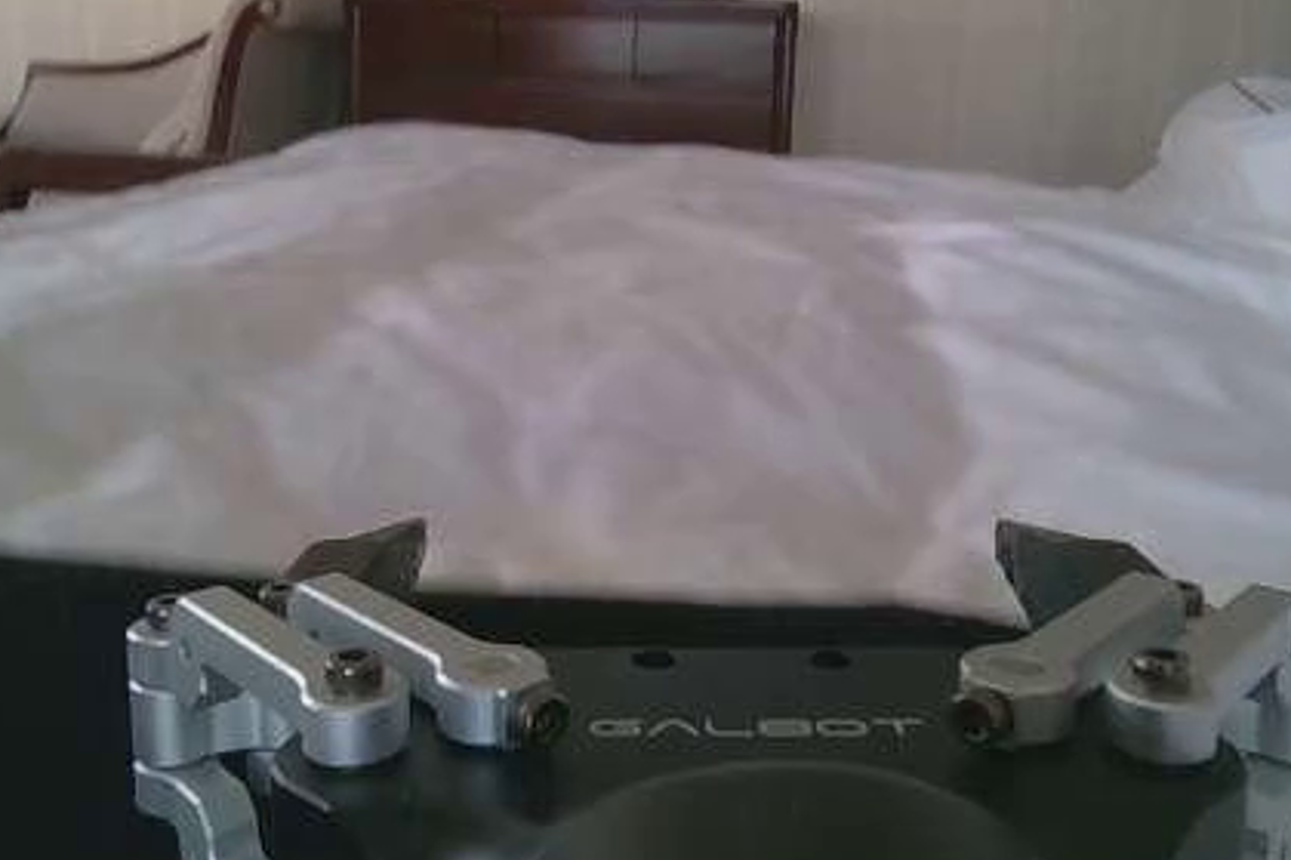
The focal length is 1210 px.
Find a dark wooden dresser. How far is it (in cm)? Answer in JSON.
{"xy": [596, 66], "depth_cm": 306.6}
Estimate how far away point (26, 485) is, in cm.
37.9
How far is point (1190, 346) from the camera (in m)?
0.53
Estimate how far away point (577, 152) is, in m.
1.45
